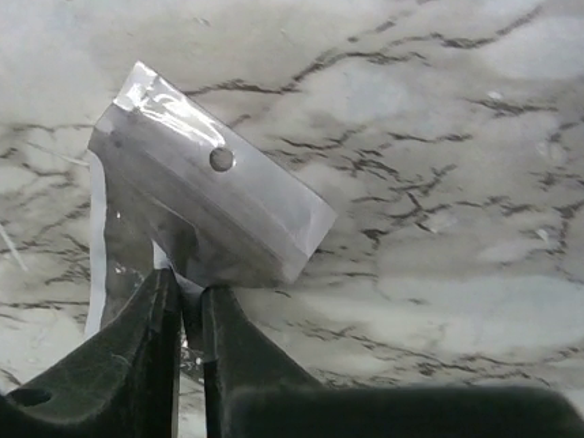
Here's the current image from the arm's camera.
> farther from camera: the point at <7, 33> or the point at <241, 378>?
point at <7, 33>
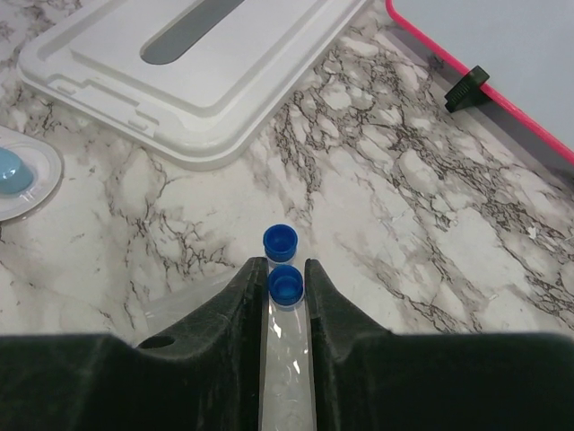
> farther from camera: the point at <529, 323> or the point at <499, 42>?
point at <499, 42>
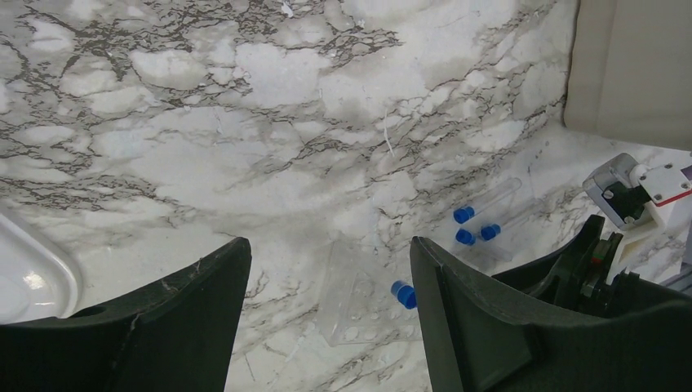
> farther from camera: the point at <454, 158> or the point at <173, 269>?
point at <454, 158>
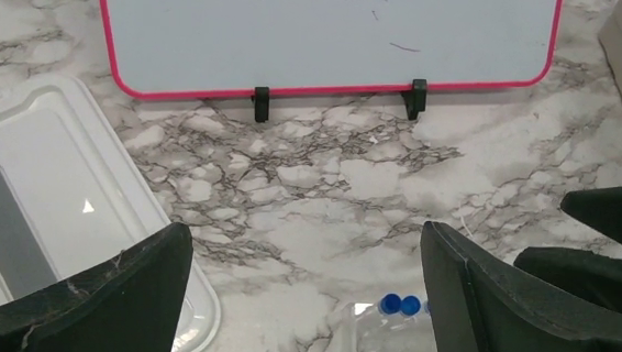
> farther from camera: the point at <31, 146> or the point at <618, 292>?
point at <31, 146>
